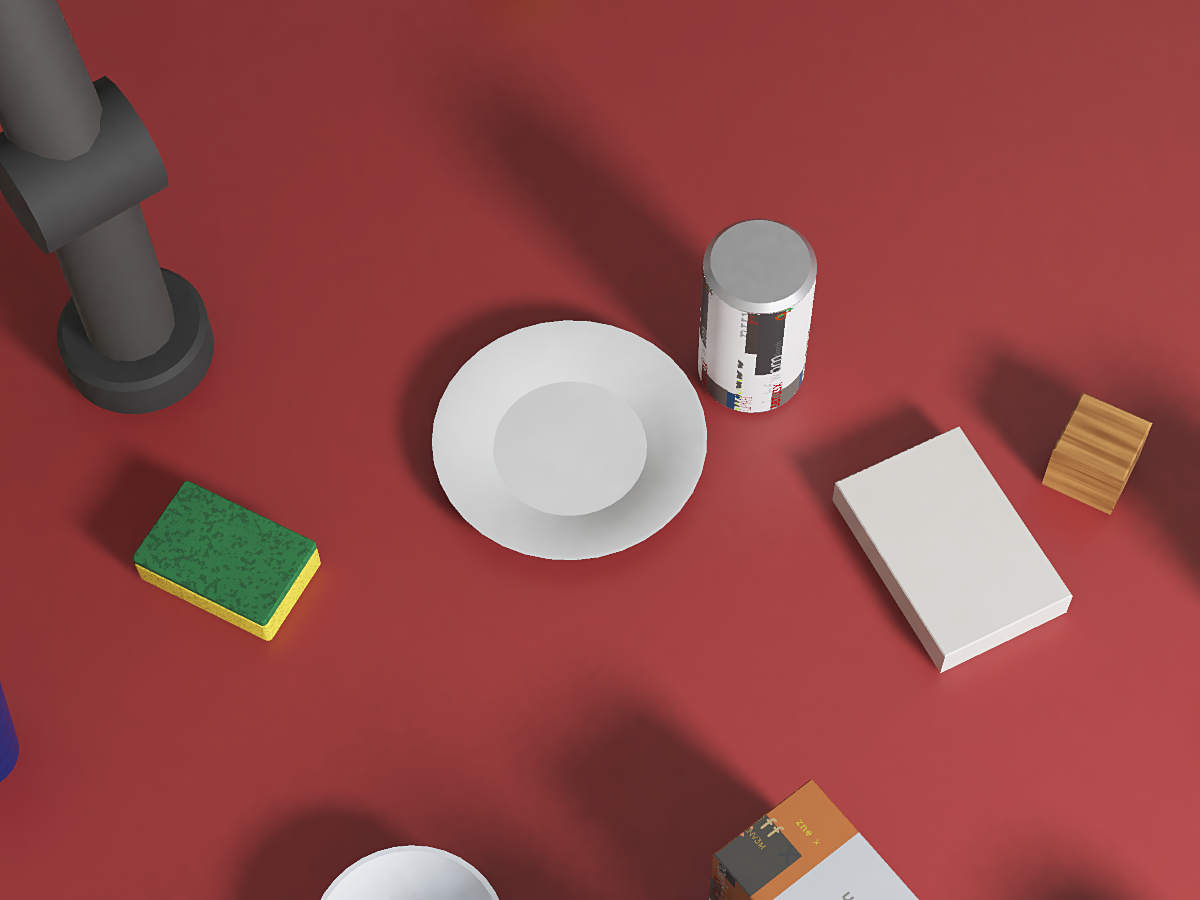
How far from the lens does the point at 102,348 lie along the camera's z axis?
140.3 cm

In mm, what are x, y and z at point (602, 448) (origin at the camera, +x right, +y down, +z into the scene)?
(2, -1, 1411)

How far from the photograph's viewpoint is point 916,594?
1.339 metres

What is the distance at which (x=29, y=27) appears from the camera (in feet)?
3.895

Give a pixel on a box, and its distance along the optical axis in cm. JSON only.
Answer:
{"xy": [951, 548], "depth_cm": 135.3}

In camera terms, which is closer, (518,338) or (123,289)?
(123,289)

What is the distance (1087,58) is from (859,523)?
15.88 inches

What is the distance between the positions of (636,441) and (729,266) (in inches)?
5.46

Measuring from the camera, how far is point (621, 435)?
1415 millimetres

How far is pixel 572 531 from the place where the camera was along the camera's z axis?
1.376 metres

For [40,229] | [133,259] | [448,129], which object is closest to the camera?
[40,229]

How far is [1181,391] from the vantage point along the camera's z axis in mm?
1430

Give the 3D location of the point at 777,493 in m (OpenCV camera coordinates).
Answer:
(0.107, 0.026, 1.399)

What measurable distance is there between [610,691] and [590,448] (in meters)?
0.159

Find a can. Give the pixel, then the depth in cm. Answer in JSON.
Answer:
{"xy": [755, 314], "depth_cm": 132.3}

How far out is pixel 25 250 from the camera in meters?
1.491

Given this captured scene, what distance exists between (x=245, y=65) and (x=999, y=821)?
711mm

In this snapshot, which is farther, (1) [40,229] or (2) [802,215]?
(2) [802,215]

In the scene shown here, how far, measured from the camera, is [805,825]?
3.982ft
